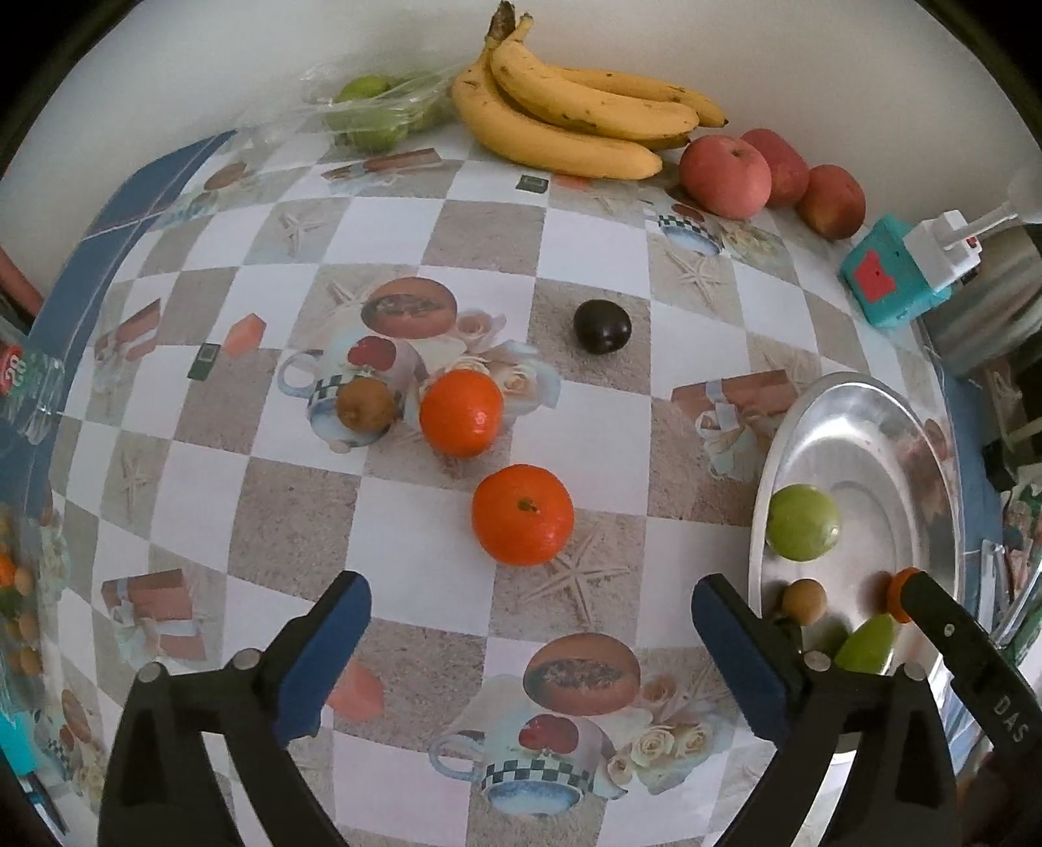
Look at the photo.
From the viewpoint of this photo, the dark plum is 18.2 cm away.
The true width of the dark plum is 2.9 cm.
